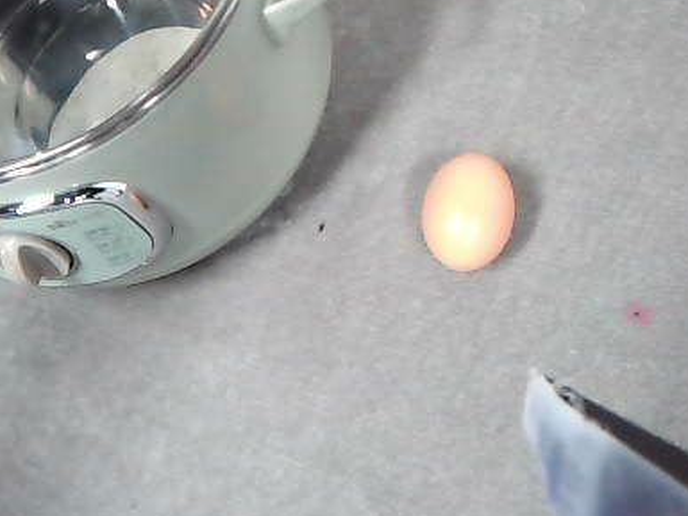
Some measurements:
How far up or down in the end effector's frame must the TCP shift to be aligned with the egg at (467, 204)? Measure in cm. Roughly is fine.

5 down

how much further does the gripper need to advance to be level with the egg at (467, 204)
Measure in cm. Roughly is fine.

24

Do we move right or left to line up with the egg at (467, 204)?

right

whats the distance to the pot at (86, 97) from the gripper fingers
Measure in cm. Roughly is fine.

40

